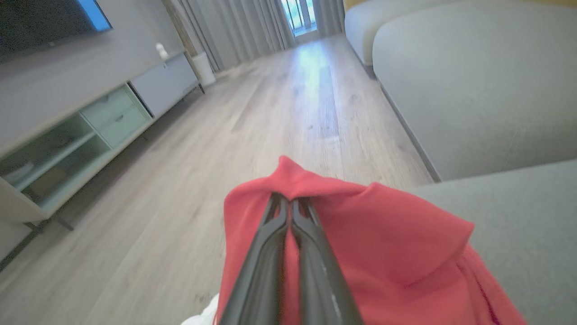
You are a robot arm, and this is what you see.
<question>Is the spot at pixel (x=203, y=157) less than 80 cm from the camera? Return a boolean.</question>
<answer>false</answer>
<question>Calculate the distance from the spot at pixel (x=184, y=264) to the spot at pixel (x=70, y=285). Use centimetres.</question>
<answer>55.0 cm</answer>
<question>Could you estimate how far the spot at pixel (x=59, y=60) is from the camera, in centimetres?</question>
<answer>About 147.3 cm.</answer>
